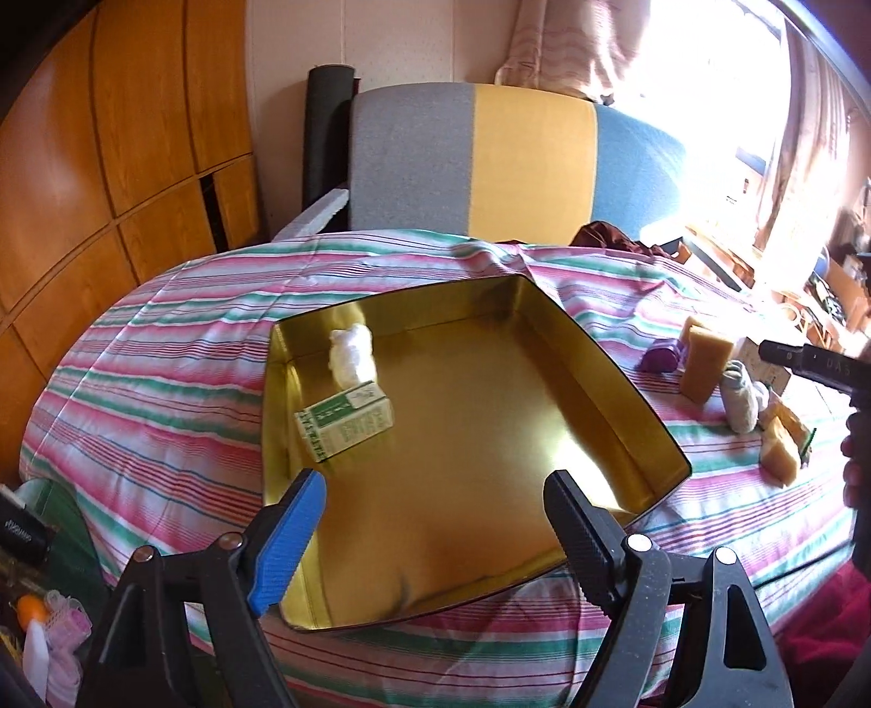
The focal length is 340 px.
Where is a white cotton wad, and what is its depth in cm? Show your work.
Pixel: (353, 354)
Edge pixels: (329, 359), (372, 353)
Size in the image = √((372 − 329)² + (359 − 353)²) = 43 px
Actual size ≈ 4.0 cm
Distance = focal length × actual size / size in the image = 340 × 4.0 / 43 = 31.6 cm
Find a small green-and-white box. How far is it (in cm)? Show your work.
Pixel: (349, 419)
Edge pixels: (304, 439), (389, 399)
Size in the image = √((389 − 304)² + (439 − 399)²) = 94 px
Actual size ≈ 7.2 cm
Distance = focal length × actual size / size in the image = 340 × 7.2 / 94 = 26.0 cm
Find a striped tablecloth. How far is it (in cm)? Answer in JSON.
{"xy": [164, 392], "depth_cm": 30.1}
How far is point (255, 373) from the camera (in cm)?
32.3
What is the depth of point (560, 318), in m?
0.309
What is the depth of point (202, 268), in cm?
51.0
